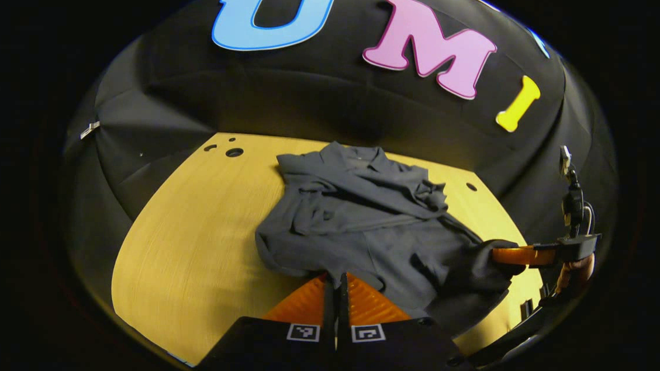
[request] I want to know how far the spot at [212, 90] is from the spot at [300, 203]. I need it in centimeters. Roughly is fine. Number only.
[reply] 46
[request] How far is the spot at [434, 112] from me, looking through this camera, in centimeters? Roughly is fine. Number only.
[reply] 45
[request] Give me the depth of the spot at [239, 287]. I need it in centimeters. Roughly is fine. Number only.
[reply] 21
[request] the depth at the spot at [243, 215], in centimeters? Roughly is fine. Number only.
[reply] 33
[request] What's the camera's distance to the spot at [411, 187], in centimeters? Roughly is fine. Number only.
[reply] 42
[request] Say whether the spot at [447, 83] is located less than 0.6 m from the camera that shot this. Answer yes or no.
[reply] Yes.
